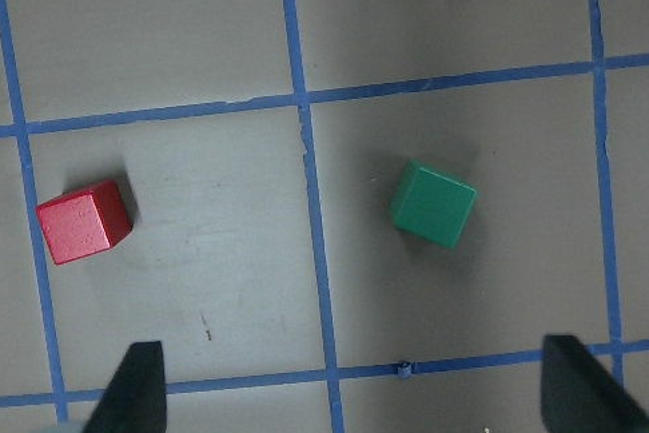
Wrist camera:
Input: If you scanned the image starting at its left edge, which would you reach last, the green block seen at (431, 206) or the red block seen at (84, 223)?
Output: The green block
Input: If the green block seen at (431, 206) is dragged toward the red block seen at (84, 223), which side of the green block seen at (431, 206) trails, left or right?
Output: Right
